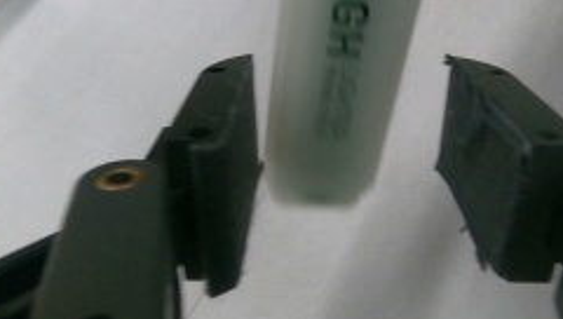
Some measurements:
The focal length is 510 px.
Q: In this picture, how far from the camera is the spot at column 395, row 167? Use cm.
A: Roughly 16.3 centimetres from the viewpoint.
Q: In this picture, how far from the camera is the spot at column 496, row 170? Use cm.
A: Roughly 9.0 centimetres from the viewpoint.
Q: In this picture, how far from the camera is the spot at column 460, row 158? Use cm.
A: Roughly 10.8 centimetres from the viewpoint.
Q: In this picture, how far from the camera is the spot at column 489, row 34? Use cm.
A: Roughly 17.5 centimetres from the viewpoint.
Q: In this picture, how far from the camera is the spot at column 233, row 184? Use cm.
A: Roughly 9.1 centimetres from the viewpoint.
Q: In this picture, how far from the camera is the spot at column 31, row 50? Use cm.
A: Roughly 23.2 centimetres from the viewpoint.
